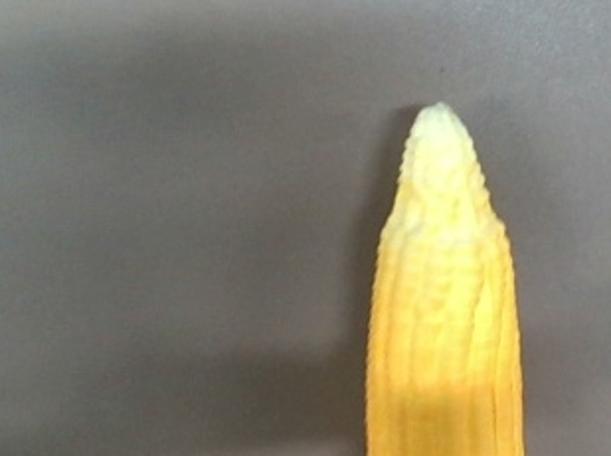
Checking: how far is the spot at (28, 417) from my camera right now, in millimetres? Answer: Approx. 257 millimetres
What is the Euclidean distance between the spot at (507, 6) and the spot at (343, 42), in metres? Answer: Approx. 0.046 metres
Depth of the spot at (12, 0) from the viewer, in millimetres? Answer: Approx. 224 millimetres
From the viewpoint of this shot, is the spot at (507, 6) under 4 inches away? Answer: No
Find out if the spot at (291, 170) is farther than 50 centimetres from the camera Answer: No
